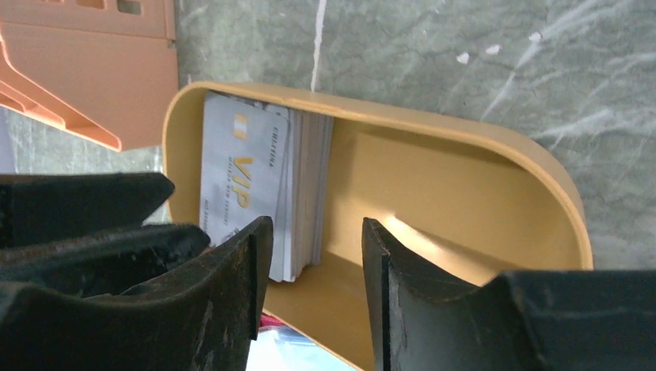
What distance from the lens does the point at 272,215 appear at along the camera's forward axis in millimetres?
165

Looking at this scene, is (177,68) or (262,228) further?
(177,68)

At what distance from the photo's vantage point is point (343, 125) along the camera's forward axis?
0.546 feet

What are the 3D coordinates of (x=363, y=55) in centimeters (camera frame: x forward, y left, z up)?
(15.7, -1.6, 5.8)

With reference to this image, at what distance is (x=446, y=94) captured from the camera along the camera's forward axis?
141mm

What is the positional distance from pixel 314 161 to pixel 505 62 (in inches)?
3.44

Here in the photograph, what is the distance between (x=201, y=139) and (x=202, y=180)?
2.3 centimetres

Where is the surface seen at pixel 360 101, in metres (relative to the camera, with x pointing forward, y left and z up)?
(0.146, -0.013, 0.035)

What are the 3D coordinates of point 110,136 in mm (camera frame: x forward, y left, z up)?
(243, 150, 34)

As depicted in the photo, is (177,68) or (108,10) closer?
(108,10)

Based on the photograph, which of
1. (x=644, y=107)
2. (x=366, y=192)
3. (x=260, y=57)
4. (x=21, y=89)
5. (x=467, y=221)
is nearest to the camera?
(x=644, y=107)

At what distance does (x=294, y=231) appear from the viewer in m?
0.165

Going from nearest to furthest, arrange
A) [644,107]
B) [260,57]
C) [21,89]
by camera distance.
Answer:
[644,107] < [260,57] < [21,89]

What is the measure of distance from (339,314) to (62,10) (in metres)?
0.205

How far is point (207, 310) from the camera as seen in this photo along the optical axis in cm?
7.2

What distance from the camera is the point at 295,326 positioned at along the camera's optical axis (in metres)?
0.161

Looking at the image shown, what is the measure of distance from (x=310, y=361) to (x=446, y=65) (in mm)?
173

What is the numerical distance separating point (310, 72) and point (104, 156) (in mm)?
253

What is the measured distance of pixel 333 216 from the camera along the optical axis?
182 mm

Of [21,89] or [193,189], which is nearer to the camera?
[193,189]

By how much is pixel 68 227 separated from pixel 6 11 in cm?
10.5

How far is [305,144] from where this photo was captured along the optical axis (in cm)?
15.7

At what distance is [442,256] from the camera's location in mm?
153
